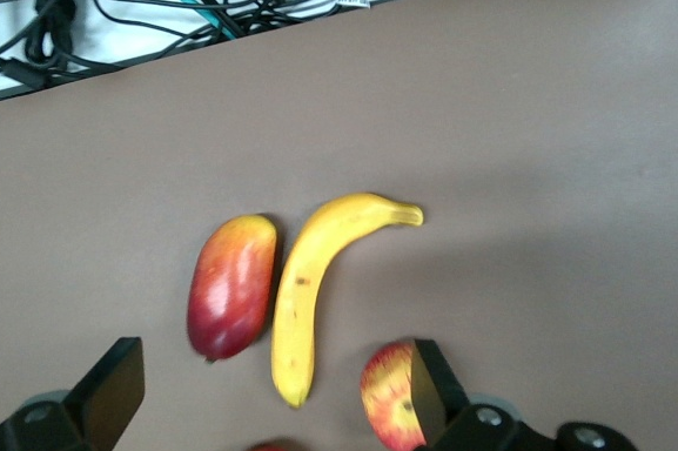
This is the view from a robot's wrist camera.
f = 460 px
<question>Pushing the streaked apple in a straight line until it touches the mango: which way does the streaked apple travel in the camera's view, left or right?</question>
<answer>left</answer>
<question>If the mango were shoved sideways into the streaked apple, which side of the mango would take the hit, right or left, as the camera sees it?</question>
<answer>right</answer>
